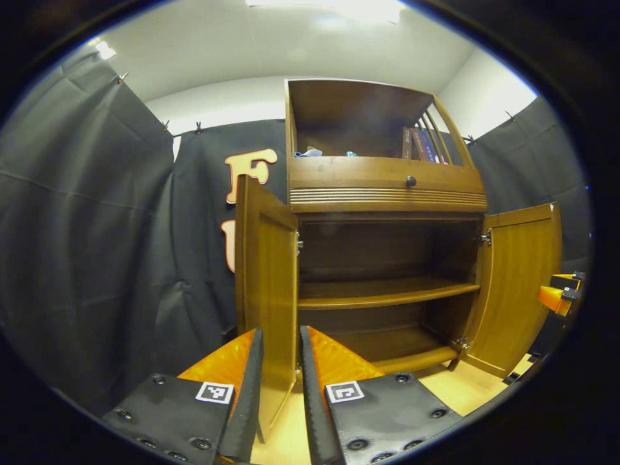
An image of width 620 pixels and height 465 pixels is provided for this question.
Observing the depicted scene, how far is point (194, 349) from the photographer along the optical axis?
0.813 m

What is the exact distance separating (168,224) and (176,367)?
0.877 metres

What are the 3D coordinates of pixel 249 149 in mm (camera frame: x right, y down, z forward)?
(-334, -553, 1076)

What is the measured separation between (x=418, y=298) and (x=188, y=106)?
2.068 meters

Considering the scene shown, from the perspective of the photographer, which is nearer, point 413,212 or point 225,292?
point 413,212

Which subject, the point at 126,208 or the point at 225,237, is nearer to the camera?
the point at 126,208

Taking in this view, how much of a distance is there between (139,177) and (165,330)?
0.862 m

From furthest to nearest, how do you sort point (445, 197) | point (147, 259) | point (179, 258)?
point (179, 258)
point (147, 259)
point (445, 197)

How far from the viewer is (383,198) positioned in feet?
1.528

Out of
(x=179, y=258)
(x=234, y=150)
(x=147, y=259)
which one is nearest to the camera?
(x=147, y=259)

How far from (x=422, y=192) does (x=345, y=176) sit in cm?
20.8

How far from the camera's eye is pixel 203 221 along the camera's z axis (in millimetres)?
1008

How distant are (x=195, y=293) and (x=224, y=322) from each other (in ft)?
0.832

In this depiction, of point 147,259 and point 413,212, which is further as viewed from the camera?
point 147,259

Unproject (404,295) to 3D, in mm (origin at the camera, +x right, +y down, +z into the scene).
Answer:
(258, 185, 487)

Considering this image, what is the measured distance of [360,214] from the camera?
0.469 metres

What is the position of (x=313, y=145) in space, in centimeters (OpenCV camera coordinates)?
(3.0, -47.2, 91.6)

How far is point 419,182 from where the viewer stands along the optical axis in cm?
47.1

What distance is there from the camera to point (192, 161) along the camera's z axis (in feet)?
3.455

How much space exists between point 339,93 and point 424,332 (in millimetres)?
1224

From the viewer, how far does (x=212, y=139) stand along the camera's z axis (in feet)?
3.616

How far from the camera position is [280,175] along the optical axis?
3.399 ft

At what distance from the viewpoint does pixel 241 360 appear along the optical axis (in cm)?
8.8
